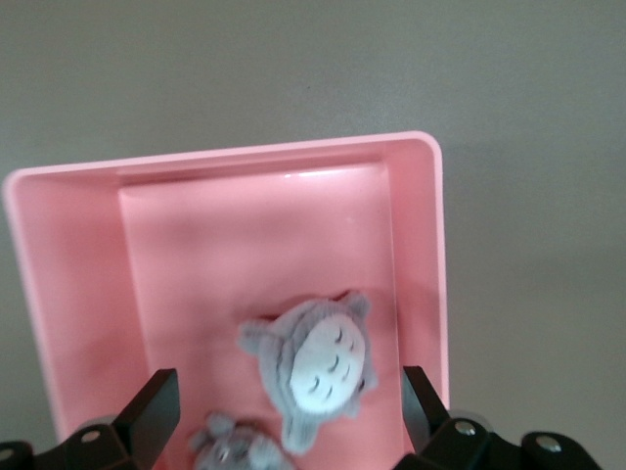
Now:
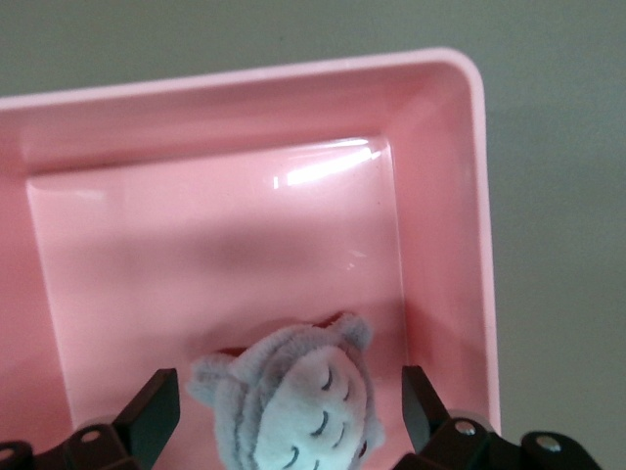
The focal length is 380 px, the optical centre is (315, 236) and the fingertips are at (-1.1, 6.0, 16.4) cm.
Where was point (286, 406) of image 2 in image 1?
[311, 352]
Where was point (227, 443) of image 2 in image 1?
[271, 376]
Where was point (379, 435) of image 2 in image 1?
[373, 378]
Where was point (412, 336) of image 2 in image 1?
[399, 309]
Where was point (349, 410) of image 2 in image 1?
[353, 356]
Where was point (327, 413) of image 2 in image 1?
[338, 357]
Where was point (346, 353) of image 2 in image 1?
[352, 319]
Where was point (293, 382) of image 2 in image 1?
[316, 336]
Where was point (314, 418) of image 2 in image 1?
[330, 360]
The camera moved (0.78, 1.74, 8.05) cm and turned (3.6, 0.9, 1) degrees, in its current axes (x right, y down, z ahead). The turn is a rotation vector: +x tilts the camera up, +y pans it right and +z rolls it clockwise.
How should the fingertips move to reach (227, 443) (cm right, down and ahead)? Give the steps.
Match in image 1: (271, 376)
Lens distortion: small
Without the rotation = (271, 376) rotated by (-3.6, -0.9, -1) degrees = (266, 405)
Parallax in x = 266 − 227 = 39 px
Pixels from centre = 266 − 315 = -49 px
Depth = (focal length × move right − pixels from centre × move ahead) / parallax = (380 × 0.78 − (-49) × 8.05) / 39 = (296.4 − (-394.45)) / 39 = 690.85 / 39 = 17.7 cm
Right of the camera ≈ -4.1 cm
Down from the camera ≈ 9.8 cm
From the fingertips = (right, down, depth) − fingertips = (-4.1, 9.8, 17.7) − (-1.1, 6.0, 16.4) = (-3.0, 3.8, 1.3) cm
If I closed now, would that point be between the fingertips? no
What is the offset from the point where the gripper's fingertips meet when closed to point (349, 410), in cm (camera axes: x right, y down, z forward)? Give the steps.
Match in image 1: (353, 356)
Lens distortion: small
Without the rotation = (353, 356) rotated by (-3.6, -0.9, -1) degrees = (350, 382)
Parallax in y = 382 − 410 = -28 px
Pixels from centre = 382 − 236 = 146 px
Depth = (focal length × move down − pixels from centre × move ahead) / parallax = (380 × 1.74 − 146 × 8.05) / (-28) = (661.2 − 1175.3) / (-28) = -514.1 / (-28) = 18.4 cm
Right of the camera = (x − centre x) × depth / focal length = (349 − 315) × 18.4 / 380 = 1.6 cm
Down from the camera = (y − centre y) × depth / focal length = (410 − 236) × 18.4 / 380 = 8.4 cm
From the fingertips = (right, down, depth) − fingertips = (1.6, 8.4, 18.4) − (-1.1, 6.0, 16.4) = (2.7, 2.4, 2.0) cm
If I closed now, would that point be between the fingertips? no
